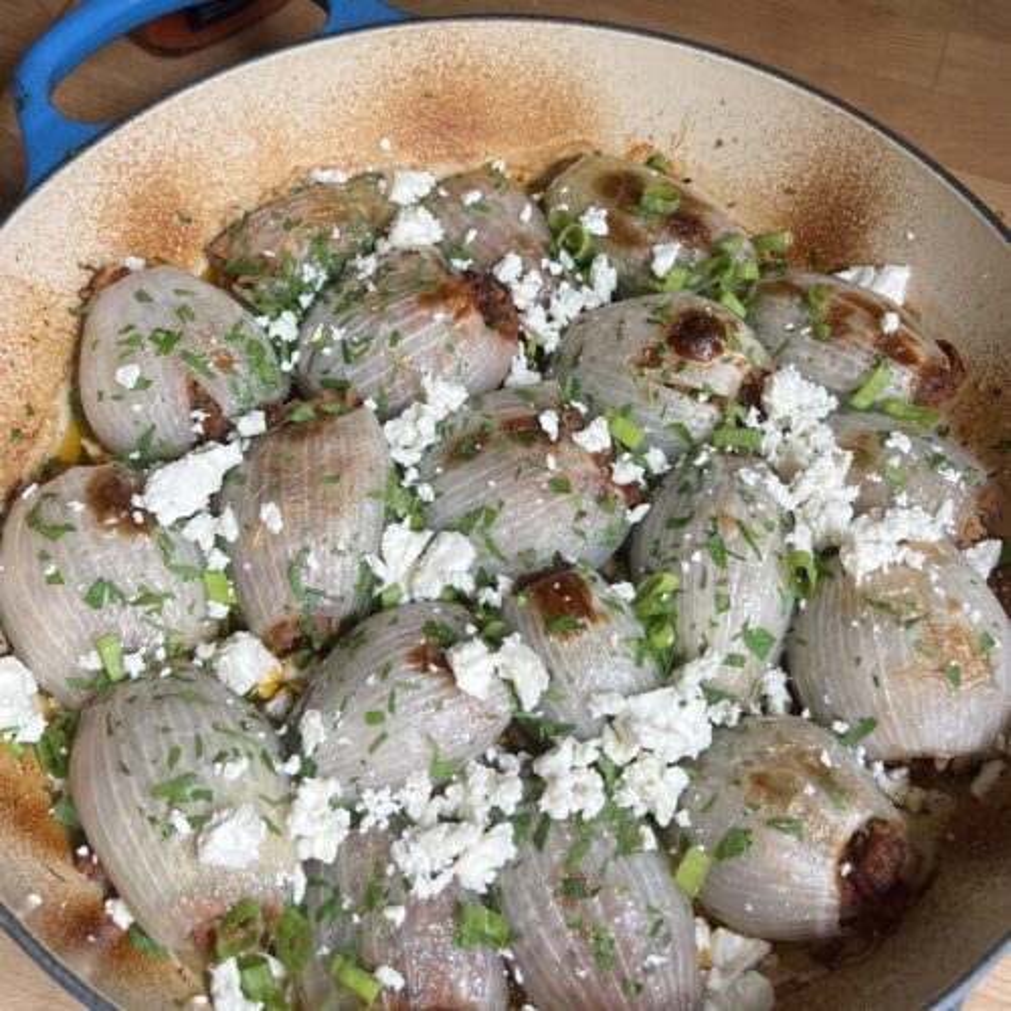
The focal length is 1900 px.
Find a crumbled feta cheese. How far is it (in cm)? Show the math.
Position in the image: (189, 482)
Edge pixels: (148, 510), (239, 447)
Size in pixels = sqrt((239 - 148)**2 + (510 - 447)**2) = 111 px
Real size ~ 3.2 cm
Depth = focal length * real size / size in pixels = 1900 * 3.2 / 111 = 54.8 cm
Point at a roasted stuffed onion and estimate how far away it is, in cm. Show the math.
Position in the image: (182, 803)
Edge pixels: (144, 678), (211, 955)
Size in pixels = sqrt((211 - 144)**2 + (955 - 678)**2) = 285 px
Real size ~ 7.6 cm
Depth = focal length * real size / size in pixels = 1900 * 7.6 / 285 = 50.7 cm
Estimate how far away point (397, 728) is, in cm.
51.5
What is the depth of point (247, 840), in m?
0.494
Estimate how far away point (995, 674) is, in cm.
53.7
